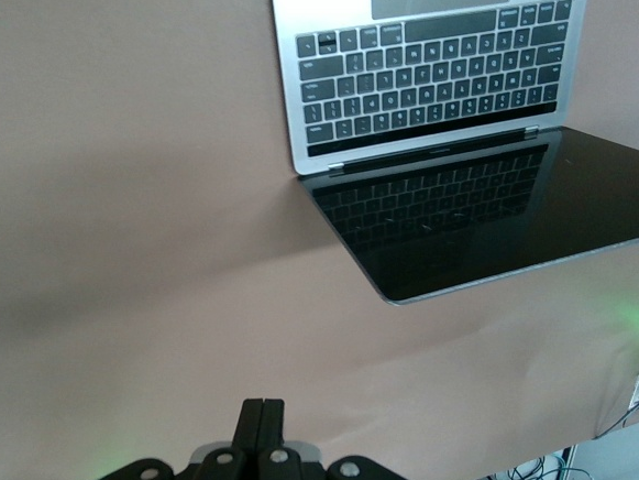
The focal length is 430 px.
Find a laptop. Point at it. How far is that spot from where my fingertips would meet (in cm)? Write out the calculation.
Where the fingertips would meet: at (263, 423), depth ≈ 16.4 cm
Laptop: at (427, 100), depth ≈ 40.9 cm
Forward = object depth − fingertip depth = 40.9 − 16.4 = 24.5 cm
Right of the fingertips ≈ 14.2 cm
Down from the fingertips ≈ -21.8 cm
Straight-line distance = √(forward² + right² + down²) = √(24.5² + 14.2² + (-21.8)²) = 35.7 cm
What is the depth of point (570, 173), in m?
0.359
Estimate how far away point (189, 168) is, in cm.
38.8
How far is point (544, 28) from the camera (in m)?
0.406
